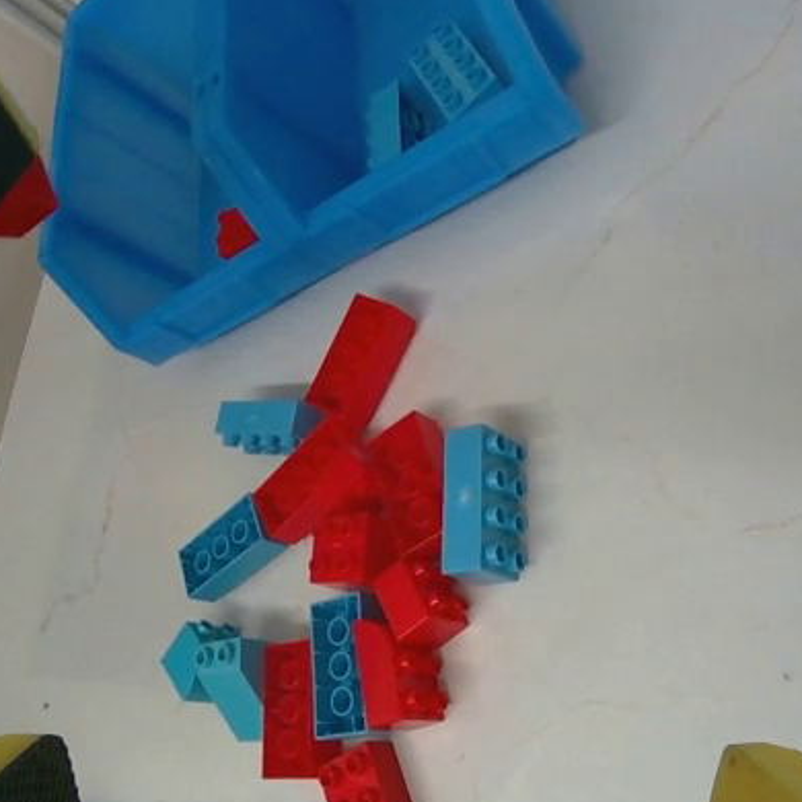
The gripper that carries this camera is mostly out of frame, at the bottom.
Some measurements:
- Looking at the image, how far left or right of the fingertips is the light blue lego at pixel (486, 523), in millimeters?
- right by 41 millimeters
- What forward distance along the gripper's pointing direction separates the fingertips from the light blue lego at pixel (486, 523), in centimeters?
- 22.4 centimeters
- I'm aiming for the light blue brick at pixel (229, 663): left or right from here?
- left
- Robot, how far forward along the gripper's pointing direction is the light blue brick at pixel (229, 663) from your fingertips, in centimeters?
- 24.4 centimeters
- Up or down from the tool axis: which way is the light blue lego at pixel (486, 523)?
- down
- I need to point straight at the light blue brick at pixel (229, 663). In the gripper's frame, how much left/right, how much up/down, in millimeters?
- left by 77 millimeters / down by 181 millimeters
